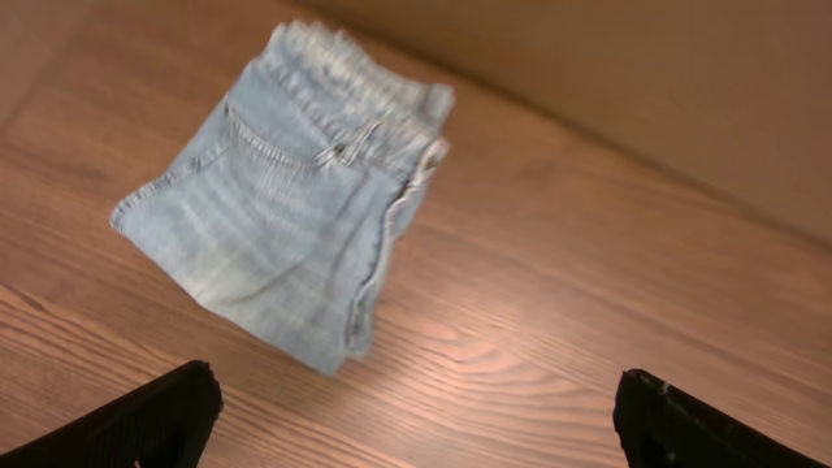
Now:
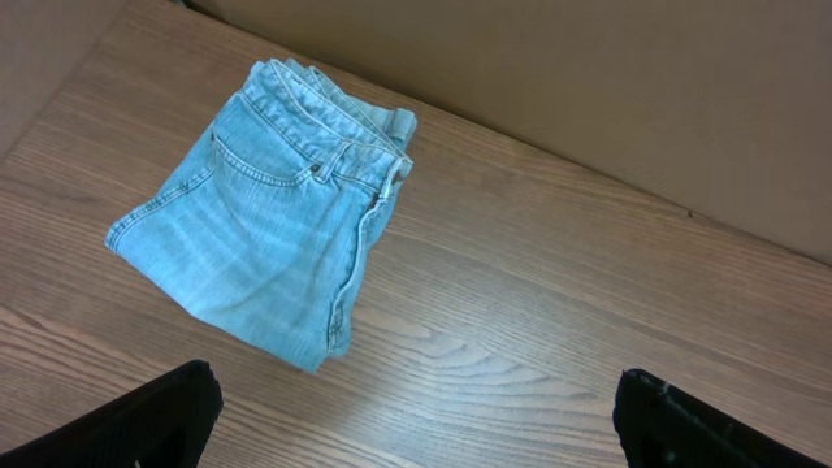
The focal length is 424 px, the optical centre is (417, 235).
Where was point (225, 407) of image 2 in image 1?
[229, 407]
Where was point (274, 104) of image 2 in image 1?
[296, 74]
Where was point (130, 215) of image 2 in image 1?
[136, 193]
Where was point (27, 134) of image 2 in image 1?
[31, 99]
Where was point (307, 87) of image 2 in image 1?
[333, 56]
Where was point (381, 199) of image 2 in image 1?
[411, 187]
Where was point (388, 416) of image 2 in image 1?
[406, 423]
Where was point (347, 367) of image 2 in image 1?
[364, 367]
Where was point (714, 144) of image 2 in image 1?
[802, 140]
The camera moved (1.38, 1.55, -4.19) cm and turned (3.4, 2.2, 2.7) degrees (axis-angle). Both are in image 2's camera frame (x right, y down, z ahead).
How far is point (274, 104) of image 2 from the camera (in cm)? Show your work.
In image 1: (296, 74)
Lens distortion: small
Corrected for the turn = (296, 74) rotated by (-3.4, -2.2, -2.7) degrees = (274, 107)
Shift in y = 107 - 104 = 3 px, too small to triangulate
Estimated depth ~ 40.1 cm
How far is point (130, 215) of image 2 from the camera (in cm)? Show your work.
In image 1: (136, 193)
Lens distortion: small
Corrected for the turn = (136, 193) rotated by (-3.4, -2.2, -2.7) degrees = (112, 231)
Shift in x = 112 - 130 = -18 px
Pixels from centre = 112 - 417 = -305 px
Depth = (focal length * move right - pixels from centre * move ahead) / shift = (424 * 1.38 - (-305) * (-4.19)) / (-18) = (585.12 - 1277.95) / (-18) = -692.83 / (-18) = 38.5 cm
